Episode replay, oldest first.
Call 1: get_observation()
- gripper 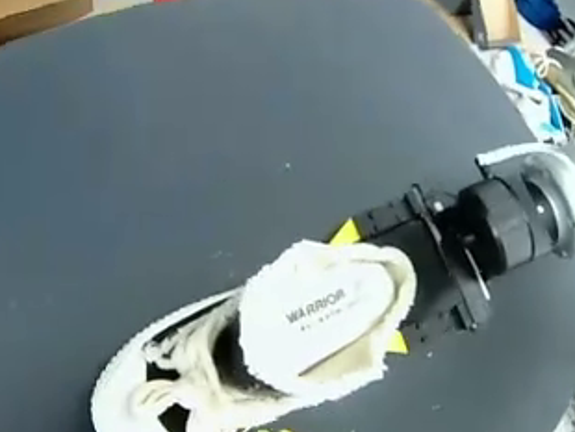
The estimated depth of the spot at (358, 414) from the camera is 287 mm.
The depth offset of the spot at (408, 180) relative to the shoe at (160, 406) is 212 mm.
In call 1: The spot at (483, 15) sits 1058 mm from the camera.
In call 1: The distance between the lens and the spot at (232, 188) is 336 mm.
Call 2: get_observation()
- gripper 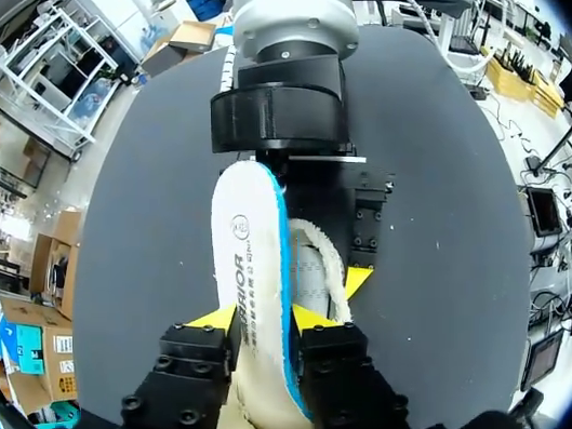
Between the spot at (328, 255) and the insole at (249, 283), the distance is 77 mm.
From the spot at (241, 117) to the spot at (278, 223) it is 46 mm.
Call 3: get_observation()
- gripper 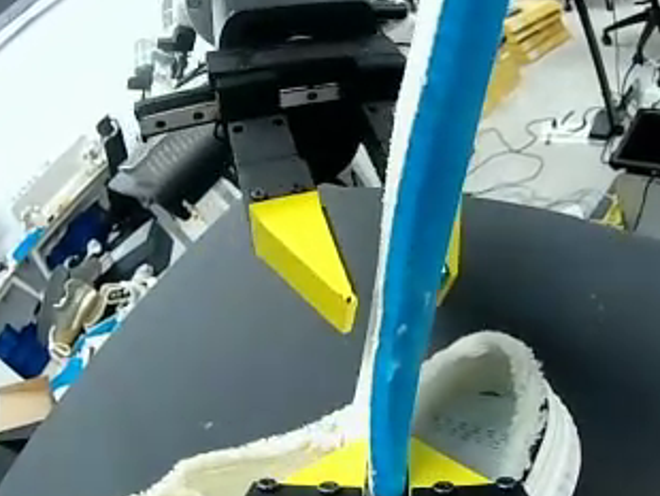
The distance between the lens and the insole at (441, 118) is 49 mm.
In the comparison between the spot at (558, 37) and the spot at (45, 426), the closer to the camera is the spot at (45, 426).
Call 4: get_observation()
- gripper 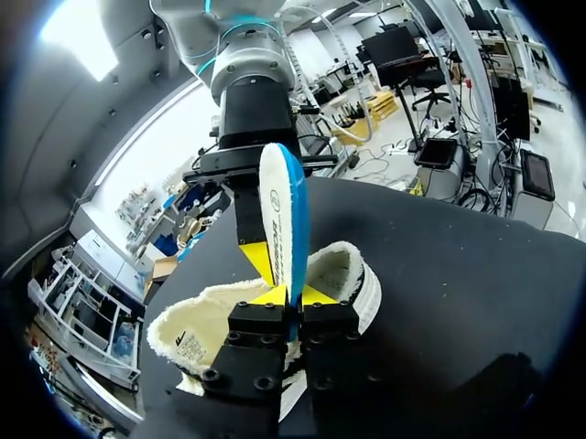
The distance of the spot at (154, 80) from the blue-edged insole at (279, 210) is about 5023 mm.
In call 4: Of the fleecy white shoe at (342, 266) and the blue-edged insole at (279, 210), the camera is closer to the blue-edged insole.
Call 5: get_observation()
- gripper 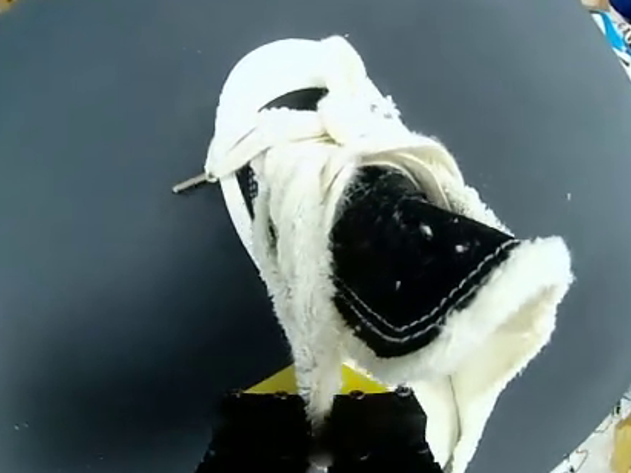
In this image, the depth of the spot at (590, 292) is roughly 204 mm.
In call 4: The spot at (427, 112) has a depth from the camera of 1562 mm.
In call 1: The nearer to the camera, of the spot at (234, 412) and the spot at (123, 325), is the spot at (234, 412).
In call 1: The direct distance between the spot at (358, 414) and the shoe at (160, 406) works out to 172 mm.
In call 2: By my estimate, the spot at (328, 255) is 156 mm from the camera.
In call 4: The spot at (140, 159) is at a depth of 3282 mm.
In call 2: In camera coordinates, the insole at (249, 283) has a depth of 94 mm.
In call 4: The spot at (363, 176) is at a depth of 1605 mm.
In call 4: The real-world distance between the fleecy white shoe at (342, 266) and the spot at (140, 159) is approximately 4940 mm.
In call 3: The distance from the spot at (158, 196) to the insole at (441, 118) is 1219 mm.
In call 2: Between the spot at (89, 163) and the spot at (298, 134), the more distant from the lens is the spot at (89, 163).
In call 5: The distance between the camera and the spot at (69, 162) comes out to 174 mm.
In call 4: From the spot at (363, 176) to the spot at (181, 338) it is 1707 mm.
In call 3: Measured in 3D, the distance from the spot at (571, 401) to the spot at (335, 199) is 305 mm.
